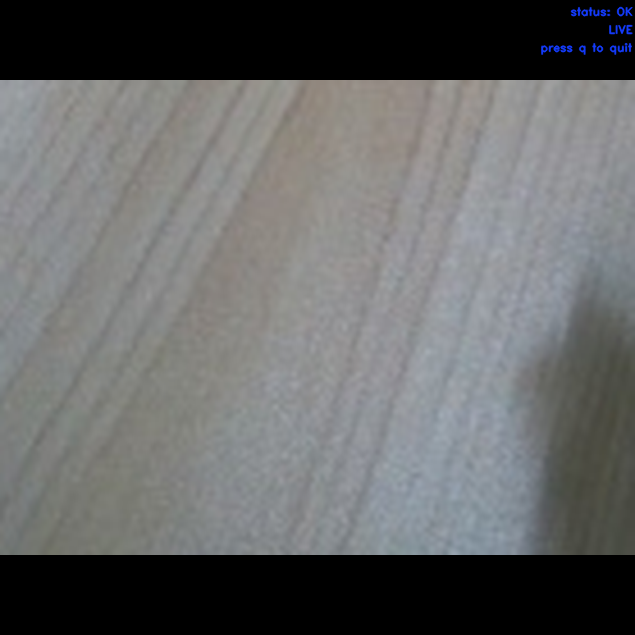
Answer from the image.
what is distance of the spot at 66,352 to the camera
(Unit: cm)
9 centimetres or so.
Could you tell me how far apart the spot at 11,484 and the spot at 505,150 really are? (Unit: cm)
The distance is about 6 centimetres.
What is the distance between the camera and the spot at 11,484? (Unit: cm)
9 centimetres.
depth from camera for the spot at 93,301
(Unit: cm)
I'd say 9 centimetres.
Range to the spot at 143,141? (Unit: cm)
Its depth is about 10 centimetres.
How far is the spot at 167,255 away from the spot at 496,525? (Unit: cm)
I'd say 4 centimetres.
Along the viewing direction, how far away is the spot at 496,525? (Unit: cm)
10 centimetres, roughly.
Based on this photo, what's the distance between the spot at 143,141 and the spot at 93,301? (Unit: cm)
~2 centimetres
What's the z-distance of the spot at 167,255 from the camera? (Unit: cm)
It's about 10 centimetres away.
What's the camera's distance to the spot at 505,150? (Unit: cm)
About 11 centimetres.
